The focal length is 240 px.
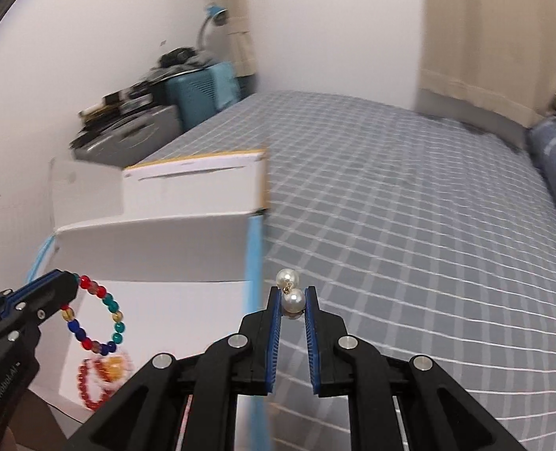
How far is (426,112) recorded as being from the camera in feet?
2.86

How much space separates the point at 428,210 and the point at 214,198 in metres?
0.46

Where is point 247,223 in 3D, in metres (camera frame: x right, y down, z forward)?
(-0.034, -0.002, 0.267)

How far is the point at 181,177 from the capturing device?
48.3cm

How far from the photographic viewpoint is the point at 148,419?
0.134 ft

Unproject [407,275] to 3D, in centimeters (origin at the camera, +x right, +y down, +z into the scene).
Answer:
(19.6, 7.6, 32.9)

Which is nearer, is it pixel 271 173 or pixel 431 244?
pixel 431 244

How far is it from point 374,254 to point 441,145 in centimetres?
64.5

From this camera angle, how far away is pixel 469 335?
0.23 metres

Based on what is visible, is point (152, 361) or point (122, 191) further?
point (122, 191)

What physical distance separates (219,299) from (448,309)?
0.33m

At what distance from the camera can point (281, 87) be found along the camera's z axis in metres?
1.16

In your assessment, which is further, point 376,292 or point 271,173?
point 271,173

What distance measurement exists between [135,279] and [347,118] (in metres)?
0.89

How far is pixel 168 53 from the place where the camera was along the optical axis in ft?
2.78

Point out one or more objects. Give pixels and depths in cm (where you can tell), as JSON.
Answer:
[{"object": "grey checked bed", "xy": [407, 235], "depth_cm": 40.0}, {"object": "pearl earring", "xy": [292, 300], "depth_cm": 11.0}, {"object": "full ring", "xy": [95, 314]}]

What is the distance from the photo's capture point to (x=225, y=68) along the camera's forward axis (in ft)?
3.30

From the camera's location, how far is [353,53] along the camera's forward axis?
0.87m
